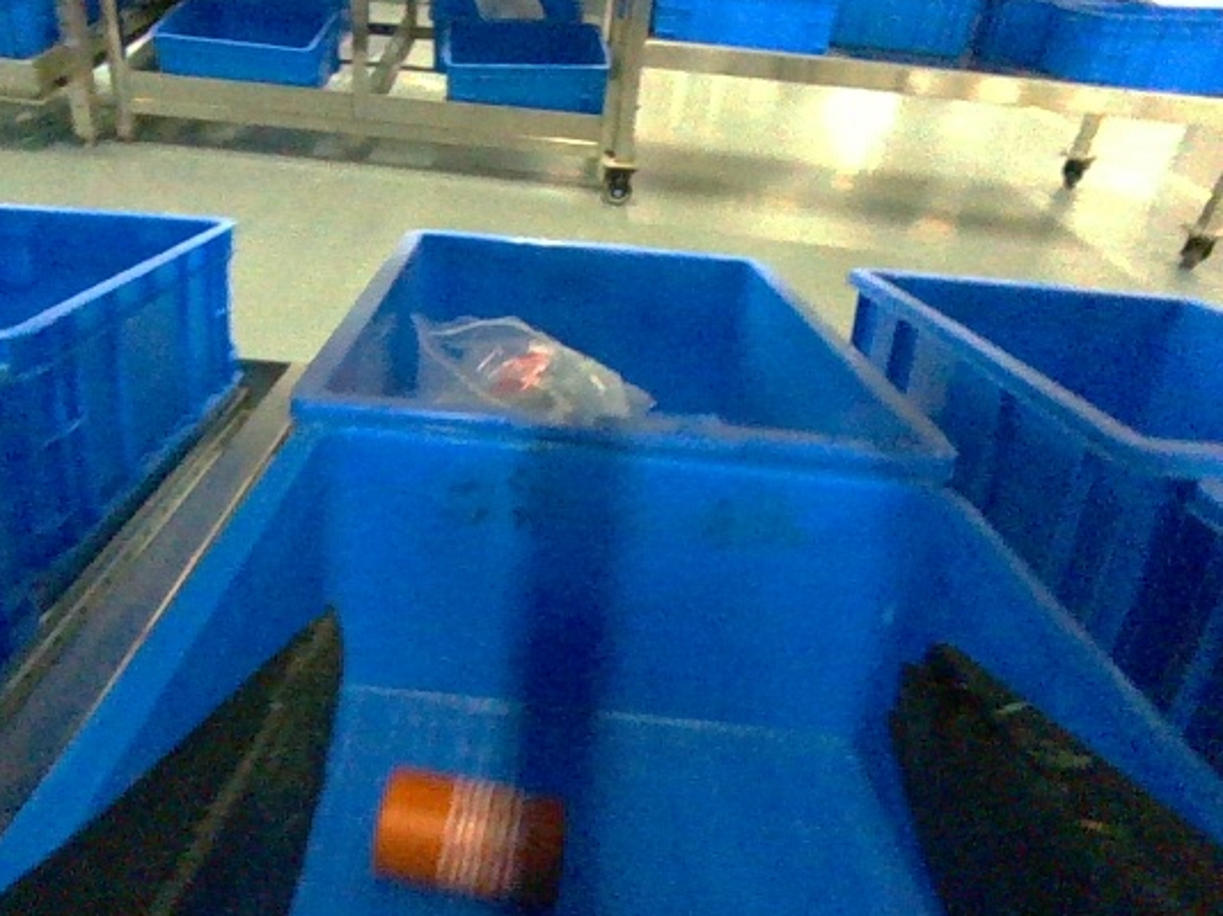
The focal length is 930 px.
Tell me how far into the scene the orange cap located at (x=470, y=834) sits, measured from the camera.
39.4 cm.
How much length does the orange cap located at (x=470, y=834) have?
8.1 cm.
